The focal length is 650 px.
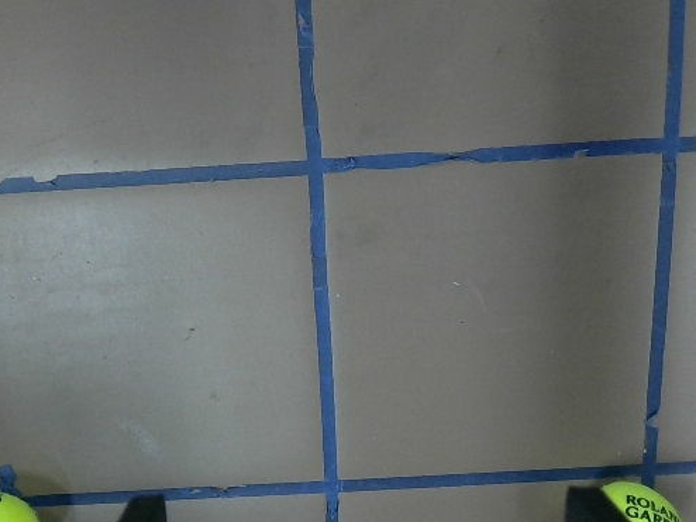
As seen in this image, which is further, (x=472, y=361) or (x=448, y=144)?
(x=472, y=361)

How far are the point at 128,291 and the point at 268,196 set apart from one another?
0.12m

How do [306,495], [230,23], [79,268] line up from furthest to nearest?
1. [306,495]
2. [79,268]
3. [230,23]

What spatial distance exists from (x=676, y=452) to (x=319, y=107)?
0.36m

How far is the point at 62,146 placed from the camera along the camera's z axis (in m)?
0.43

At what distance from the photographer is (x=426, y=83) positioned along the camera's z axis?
42.9 cm

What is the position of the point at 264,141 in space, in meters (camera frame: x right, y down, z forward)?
(-0.056, -0.079, 0.432)

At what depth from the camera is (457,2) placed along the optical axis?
41.9 cm

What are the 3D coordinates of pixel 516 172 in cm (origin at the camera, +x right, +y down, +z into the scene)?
(11.3, -5.9, 44.4)

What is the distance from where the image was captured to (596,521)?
5.16 inches

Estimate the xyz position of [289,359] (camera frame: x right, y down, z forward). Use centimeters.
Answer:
(-4.2, 7.0, 46.6)

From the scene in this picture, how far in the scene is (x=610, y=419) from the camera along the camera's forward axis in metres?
0.49

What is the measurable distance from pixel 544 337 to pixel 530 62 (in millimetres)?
189

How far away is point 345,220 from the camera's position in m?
0.45

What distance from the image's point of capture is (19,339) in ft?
1.49

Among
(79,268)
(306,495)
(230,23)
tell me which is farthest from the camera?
(306,495)

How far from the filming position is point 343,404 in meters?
0.47

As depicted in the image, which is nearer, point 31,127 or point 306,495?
point 31,127

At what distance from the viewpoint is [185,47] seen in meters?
0.42

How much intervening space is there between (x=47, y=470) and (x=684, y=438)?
1.560ft

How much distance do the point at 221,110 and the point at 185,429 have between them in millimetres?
231

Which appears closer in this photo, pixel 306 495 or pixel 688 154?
pixel 688 154

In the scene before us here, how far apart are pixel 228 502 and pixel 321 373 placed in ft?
0.42
